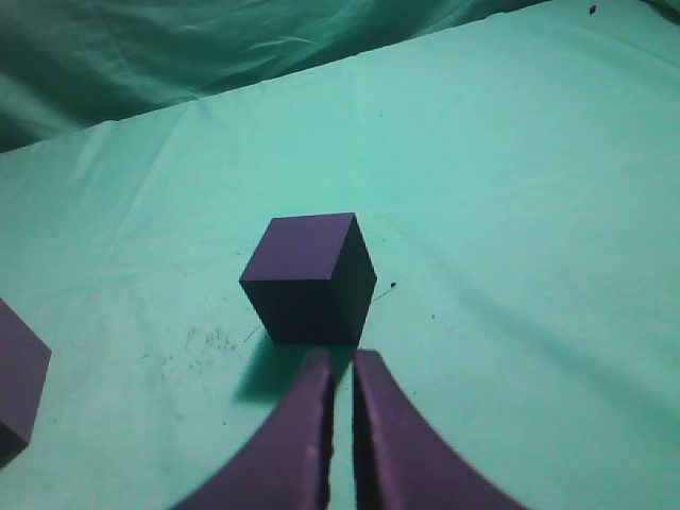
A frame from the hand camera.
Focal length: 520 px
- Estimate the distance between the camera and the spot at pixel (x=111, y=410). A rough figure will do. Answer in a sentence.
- It's about 32 cm away.
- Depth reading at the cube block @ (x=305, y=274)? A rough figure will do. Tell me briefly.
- Maybe 28 cm.
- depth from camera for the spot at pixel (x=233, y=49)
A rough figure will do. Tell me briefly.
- 72 cm.
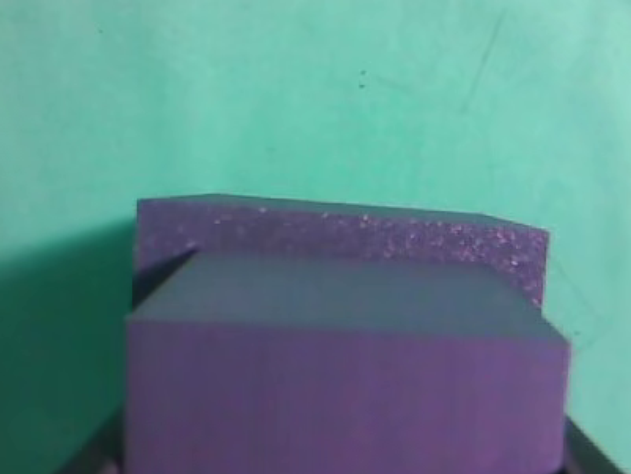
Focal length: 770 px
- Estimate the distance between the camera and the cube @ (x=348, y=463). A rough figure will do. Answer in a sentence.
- It's about 9 cm away.
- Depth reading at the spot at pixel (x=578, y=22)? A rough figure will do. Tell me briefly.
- Maybe 22 cm.
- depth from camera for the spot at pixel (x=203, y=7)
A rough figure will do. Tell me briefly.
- 23 cm.
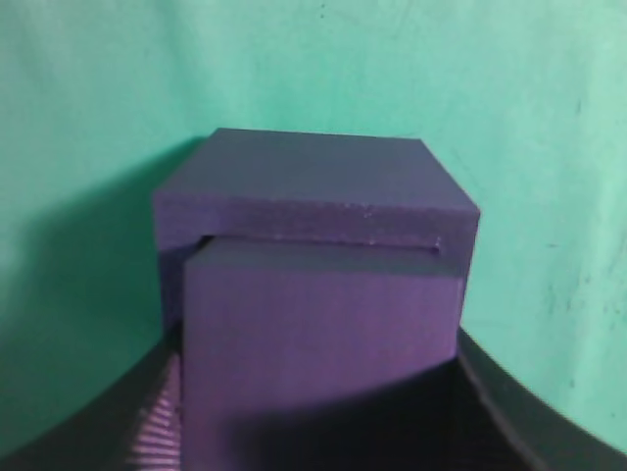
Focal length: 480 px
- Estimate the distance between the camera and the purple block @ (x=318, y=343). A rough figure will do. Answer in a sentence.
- It's about 9 cm away.
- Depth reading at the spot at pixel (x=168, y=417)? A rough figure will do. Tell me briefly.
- Maybe 9 cm.
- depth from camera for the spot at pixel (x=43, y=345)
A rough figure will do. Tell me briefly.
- 23 cm.
